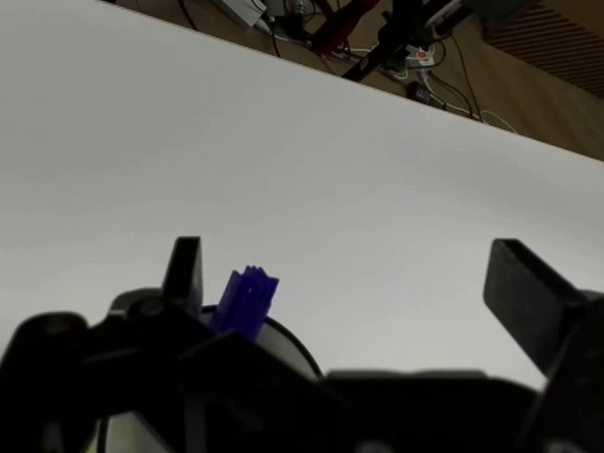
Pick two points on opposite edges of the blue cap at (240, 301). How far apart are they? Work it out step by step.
Actual span ≈ 1.7 cm
Opposite edges: (223, 293), (266, 313)
Apparent span = √((266 - 223)² + (313 - 293)²) = 47 px
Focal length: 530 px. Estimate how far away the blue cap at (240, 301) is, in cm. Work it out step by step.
Distance = focal length · actual span / apparent span = 530 · 1.7 / 47 = 19.2 cm
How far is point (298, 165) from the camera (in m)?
0.365
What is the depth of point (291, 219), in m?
0.346
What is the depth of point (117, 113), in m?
0.313
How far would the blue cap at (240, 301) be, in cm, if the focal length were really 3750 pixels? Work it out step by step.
Distance = focal length · actual span / apparent span = 3750 · 1.7 / 47 = 135.6 cm
